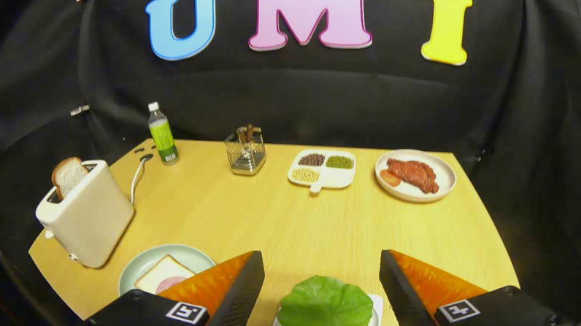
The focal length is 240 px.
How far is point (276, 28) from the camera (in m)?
0.592
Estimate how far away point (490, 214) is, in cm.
75.9
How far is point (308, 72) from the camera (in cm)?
66.9
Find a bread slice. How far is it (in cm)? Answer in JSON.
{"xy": [168, 268], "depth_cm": 28.3}
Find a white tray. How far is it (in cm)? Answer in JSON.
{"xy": [334, 179], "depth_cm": 55.1}
